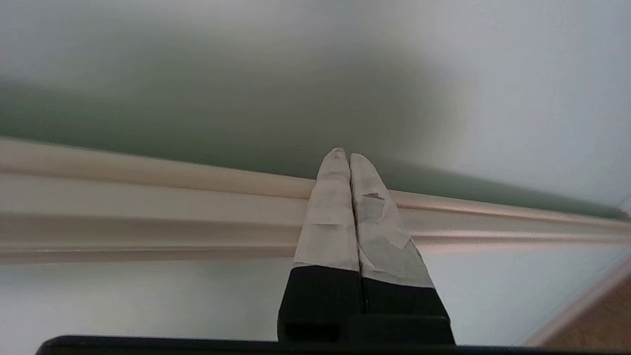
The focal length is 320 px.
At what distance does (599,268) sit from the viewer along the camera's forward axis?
0.385m

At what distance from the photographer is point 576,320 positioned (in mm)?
542

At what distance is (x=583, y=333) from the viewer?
0.533 m

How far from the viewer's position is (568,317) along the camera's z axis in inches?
18.53

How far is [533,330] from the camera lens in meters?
0.452
